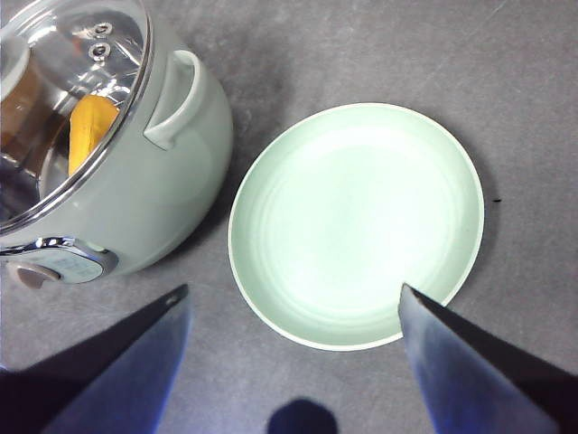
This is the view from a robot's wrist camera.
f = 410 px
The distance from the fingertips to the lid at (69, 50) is 14.8 inches.
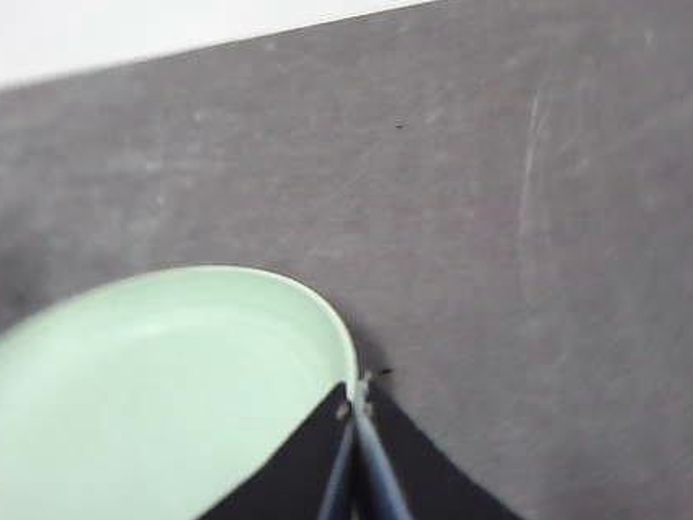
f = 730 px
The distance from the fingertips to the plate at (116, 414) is 8.7 inches.
